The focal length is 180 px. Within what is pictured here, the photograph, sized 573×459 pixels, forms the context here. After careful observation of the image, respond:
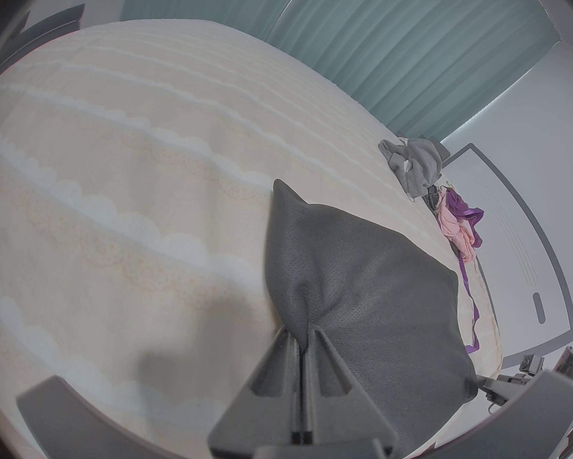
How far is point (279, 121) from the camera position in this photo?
21.1 centimetres

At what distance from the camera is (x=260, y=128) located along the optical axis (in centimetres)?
18.1

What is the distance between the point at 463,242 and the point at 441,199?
159 millimetres

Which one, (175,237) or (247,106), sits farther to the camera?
(247,106)

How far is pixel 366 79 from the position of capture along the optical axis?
1.036m

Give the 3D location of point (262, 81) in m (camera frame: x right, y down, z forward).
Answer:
(-0.049, -0.270, 0.270)

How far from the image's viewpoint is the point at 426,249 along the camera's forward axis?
0.270 metres

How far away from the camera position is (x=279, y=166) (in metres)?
0.163

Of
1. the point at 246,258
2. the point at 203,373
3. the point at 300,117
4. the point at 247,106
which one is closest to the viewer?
the point at 203,373

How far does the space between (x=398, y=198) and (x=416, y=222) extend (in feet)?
0.210

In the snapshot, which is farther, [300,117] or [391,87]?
[391,87]

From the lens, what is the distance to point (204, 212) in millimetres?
105

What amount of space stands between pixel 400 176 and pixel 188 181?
0.434 m

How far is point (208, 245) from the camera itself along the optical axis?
0.317ft

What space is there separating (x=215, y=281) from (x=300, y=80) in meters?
0.589

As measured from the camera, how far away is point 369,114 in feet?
2.828

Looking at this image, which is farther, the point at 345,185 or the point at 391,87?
the point at 391,87

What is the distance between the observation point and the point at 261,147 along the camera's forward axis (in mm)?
164

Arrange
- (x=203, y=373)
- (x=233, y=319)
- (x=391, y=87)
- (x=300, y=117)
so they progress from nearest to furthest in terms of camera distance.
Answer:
(x=203, y=373) → (x=233, y=319) → (x=300, y=117) → (x=391, y=87)

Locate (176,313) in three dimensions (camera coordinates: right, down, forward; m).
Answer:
(-0.053, 0.039, 0.071)

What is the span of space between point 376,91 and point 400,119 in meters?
0.342

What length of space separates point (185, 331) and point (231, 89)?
0.271 metres

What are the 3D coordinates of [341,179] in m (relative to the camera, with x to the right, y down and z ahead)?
(0.068, -0.063, 0.213)
